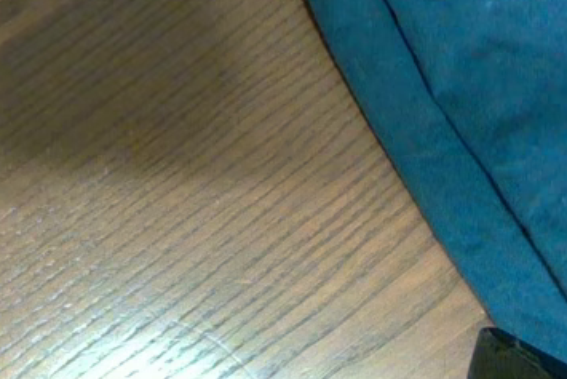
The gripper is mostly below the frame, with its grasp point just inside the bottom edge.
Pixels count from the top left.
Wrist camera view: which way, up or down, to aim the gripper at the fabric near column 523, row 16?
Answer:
up
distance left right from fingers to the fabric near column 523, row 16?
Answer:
right: 10.9 cm
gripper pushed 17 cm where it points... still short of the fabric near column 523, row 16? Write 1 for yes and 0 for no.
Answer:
0
